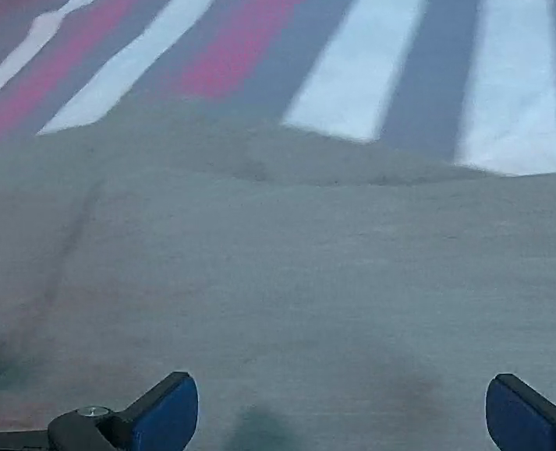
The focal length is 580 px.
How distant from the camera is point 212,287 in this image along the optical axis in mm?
255

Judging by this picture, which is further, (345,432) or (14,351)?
(14,351)

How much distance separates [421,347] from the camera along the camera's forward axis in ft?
0.697

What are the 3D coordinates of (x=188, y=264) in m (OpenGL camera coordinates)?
(-0.042, -0.018, -0.268)

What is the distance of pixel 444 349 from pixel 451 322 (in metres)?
0.013

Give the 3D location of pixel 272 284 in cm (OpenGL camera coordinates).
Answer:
(-0.2, -2.5, -25.1)

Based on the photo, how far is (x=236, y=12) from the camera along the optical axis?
1.654 ft

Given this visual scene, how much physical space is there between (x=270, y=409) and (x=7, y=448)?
132mm

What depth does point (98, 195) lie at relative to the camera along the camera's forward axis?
1.051ft

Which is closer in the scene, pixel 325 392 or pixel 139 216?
pixel 325 392

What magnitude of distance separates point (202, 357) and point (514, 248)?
0.139 m

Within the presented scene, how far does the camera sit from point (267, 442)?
0.193m

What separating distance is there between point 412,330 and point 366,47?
9.57 inches

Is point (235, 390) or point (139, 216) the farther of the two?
point (139, 216)

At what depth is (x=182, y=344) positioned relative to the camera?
9.18 inches

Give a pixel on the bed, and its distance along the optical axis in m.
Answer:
[501, 33], 0.375 m

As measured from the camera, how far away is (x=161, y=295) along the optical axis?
0.840 ft

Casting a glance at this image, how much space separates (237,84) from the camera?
1.293ft
